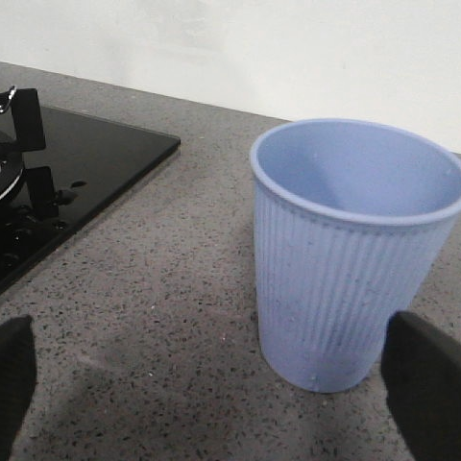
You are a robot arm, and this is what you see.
Q1. How much length does the light blue ribbed plastic cup have? A rough figure will do. Reply in plain English.
A1. The longest measurement of the light blue ribbed plastic cup is around 5 inches.

